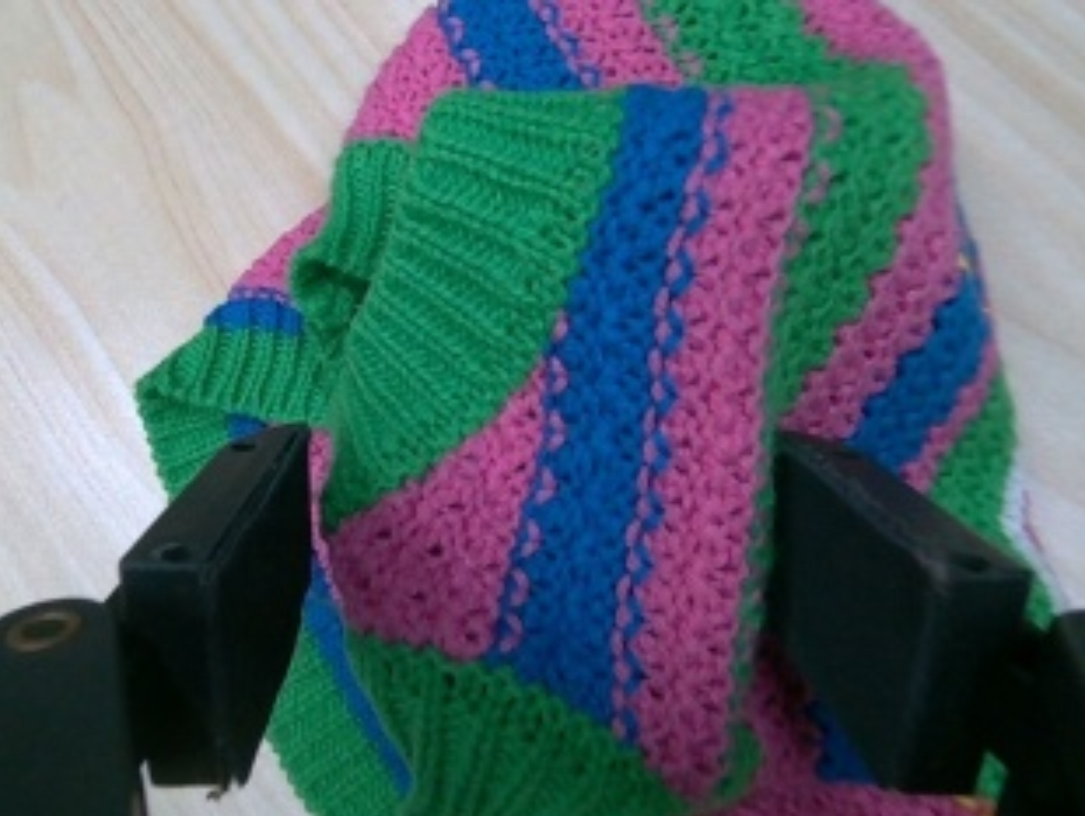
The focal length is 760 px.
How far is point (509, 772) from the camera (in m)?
0.088
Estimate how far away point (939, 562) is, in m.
0.065
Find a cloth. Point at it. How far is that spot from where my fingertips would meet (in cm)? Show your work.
Where the fingertips would meet: pixel (517, 464), depth ≈ 11.2 cm
Cloth: pixel (593, 351), depth ≈ 8.5 cm
Ahead = object depth - fingertip depth = 8.5 - 11.2 = -2.7 cm
Right of the fingertips ≈ 0.6 cm
Down from the fingertips ≈ -1.4 cm
Distance = √(ahead² + right² + down²) = √((-2.7)² + 0.6² + (-1.4)²) = 3.1 cm
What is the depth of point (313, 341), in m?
0.136
